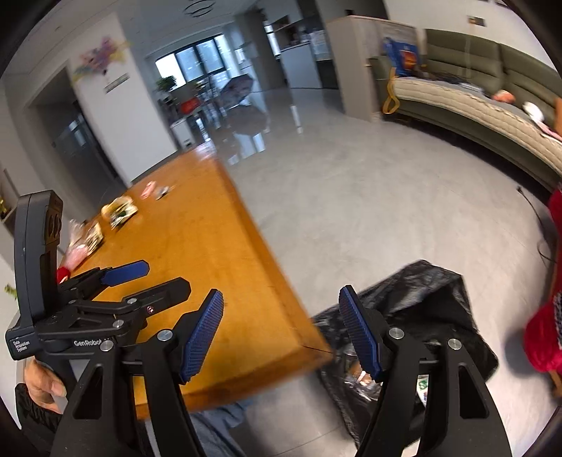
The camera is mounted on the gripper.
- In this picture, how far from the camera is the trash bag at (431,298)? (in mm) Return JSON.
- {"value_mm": 373}
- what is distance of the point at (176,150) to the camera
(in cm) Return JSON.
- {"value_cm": 244.1}
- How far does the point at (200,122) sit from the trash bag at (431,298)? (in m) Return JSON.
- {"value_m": 3.781}
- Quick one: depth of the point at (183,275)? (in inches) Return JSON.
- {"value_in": 10.5}
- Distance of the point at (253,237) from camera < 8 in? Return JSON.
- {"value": false}
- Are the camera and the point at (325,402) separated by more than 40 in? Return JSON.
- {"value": false}
